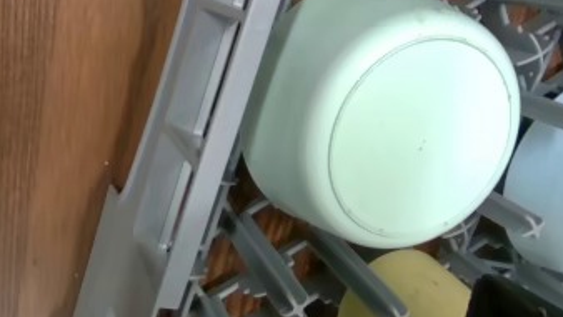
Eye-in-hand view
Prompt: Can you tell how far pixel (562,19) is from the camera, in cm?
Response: About 32.3 centimeters

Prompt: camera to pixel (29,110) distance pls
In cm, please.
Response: About 24.7 centimeters

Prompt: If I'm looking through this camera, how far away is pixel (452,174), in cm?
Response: About 22.7 centimeters

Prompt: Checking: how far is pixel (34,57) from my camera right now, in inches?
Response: About 9.4 inches

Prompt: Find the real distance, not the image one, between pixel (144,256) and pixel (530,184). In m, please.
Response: About 0.199 meters

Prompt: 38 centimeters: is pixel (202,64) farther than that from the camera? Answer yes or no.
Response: No

